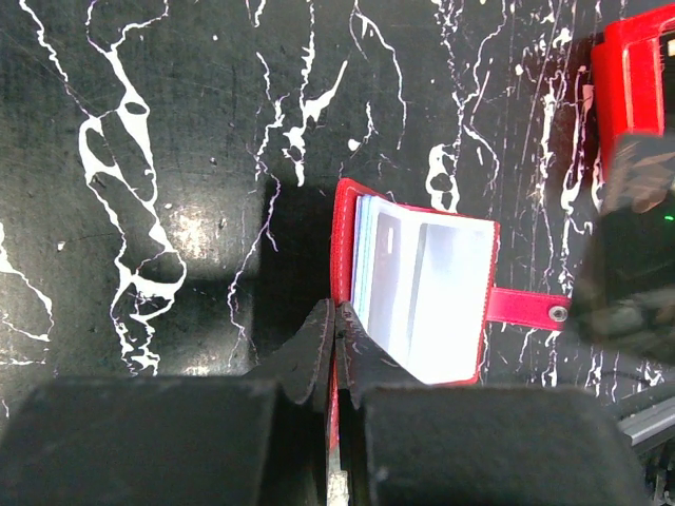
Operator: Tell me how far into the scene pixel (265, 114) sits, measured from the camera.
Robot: ~17.9 centimetres.
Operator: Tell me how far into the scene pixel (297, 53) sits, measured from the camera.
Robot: ~18.3 centimetres.
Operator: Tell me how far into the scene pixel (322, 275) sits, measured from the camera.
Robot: ~20.1 centimetres.
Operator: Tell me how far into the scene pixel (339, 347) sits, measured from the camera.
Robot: ~10.0 centimetres.
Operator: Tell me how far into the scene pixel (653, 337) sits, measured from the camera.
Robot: ~15.6 centimetres.
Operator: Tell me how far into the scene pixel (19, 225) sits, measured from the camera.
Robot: ~13.9 centimetres.
